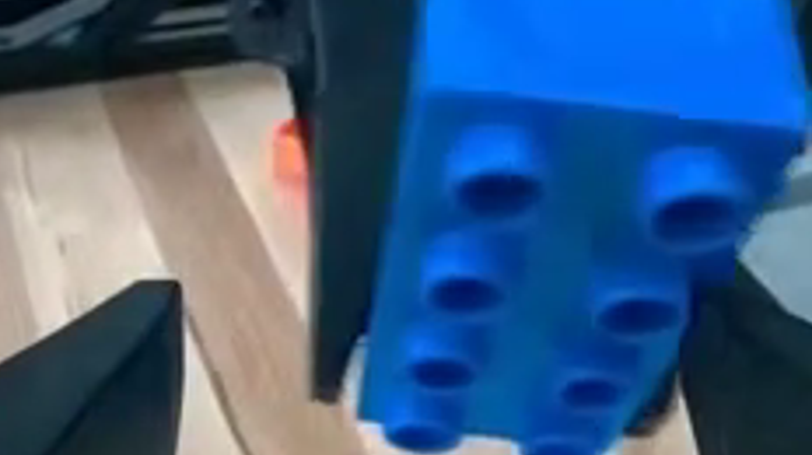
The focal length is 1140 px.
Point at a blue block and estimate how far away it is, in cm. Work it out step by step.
Position in the image: (610, 110)
Endpoints: (399, 180), (742, 234)
Span in the image = √((742 - 399)² + (234 - 180)²) = 347 px
True span ≈ 3.0 cm
Distance = focal length · true span / span in the image = 1140 · 3.0 / 347 = 9.9 cm
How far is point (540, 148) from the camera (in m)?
0.097
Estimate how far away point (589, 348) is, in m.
0.115
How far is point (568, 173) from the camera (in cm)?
9.9
